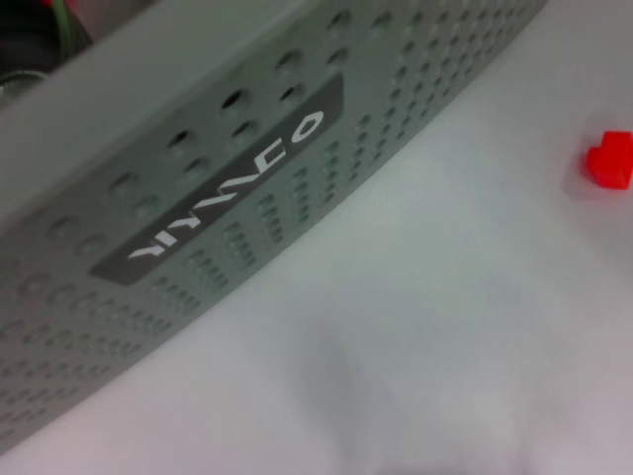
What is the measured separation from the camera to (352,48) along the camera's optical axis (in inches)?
3.86

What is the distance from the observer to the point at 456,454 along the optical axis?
201 millimetres

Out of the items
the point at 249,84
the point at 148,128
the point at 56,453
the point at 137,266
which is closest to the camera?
the point at 148,128

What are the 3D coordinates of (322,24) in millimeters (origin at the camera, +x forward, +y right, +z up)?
(82, 2, 29)

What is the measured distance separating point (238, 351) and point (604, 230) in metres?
0.14

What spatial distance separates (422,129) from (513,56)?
52mm

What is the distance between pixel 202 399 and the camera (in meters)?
0.20

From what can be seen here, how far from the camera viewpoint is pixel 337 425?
0.20 m

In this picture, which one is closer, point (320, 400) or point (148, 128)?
point (148, 128)

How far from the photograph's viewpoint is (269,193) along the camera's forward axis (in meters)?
0.13

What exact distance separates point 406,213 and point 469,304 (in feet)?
0.13

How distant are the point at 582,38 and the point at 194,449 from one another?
0.673ft

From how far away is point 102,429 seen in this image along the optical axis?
201 mm

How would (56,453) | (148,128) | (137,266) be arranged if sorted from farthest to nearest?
(56,453), (137,266), (148,128)

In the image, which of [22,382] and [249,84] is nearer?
[249,84]

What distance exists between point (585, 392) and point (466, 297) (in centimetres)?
5.0

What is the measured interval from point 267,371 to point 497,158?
0.370 ft

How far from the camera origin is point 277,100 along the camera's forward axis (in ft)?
0.31

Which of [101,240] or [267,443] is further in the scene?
[267,443]

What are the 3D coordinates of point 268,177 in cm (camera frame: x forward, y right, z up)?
(12.3, -0.8, 1.3)

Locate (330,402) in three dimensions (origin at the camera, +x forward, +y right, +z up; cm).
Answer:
(20.4, 0.7, -5.4)

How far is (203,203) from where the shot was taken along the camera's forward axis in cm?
10.9

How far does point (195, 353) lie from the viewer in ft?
0.68
